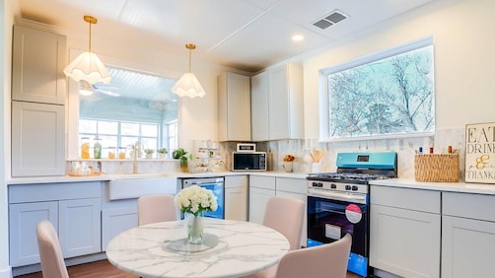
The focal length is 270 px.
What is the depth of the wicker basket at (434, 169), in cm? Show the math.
Endpoints: (414, 167), (459, 167)
Physical size: about 39.4 cm
Size in the image = 459 - 414 = 45 px
Distance = focal length * physical size / size in the image = 270 * 39.4 / 45 = 236.4 cm
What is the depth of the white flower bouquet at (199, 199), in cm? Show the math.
Endpoints: (175, 200), (217, 200)
Physical size: about 20.1 cm
Size in the image = 217 - 175 = 42 px
Distance = focal length * physical size / size in the image = 270 * 20.1 / 42 = 129.2 cm
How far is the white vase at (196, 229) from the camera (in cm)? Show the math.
Endpoints: (195, 215), (195, 244)
Physical size: about 14.4 cm
Size in the image = 244 - 215 = 29 px
Distance = focal length * physical size / size in the image = 270 * 14.4 / 29 = 134.1 cm
